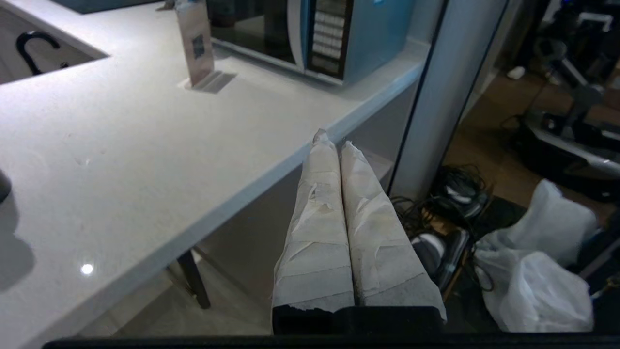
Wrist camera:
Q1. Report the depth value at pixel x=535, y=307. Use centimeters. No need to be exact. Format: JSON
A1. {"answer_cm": 80}

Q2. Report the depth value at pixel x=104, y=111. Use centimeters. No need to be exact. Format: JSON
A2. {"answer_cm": 58}

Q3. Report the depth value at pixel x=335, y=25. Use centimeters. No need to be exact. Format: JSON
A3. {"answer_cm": 63}

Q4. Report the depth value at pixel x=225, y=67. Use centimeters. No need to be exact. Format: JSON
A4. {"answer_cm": 77}

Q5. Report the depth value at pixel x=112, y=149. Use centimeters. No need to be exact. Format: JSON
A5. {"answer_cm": 50}

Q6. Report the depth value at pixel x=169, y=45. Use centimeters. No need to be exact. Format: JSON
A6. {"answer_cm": 82}

